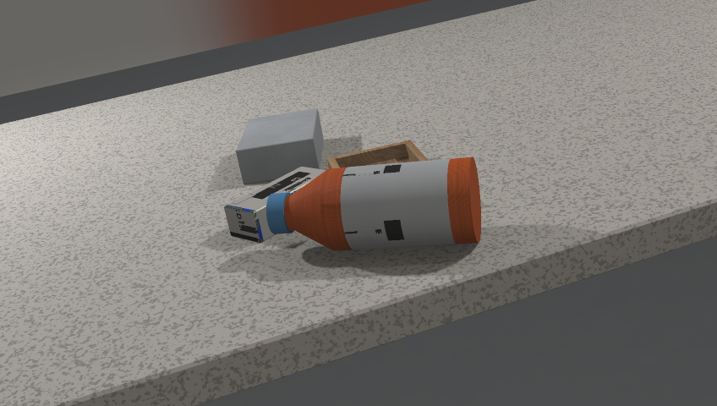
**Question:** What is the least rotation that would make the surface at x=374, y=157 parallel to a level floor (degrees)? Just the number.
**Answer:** 89

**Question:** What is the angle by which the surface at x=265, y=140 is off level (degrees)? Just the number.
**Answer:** 1

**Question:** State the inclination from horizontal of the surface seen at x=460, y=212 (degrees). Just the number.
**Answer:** 82

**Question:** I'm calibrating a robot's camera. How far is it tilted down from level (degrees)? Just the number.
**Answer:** 22

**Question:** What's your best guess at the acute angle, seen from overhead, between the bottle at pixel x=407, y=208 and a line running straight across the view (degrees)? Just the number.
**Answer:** 12

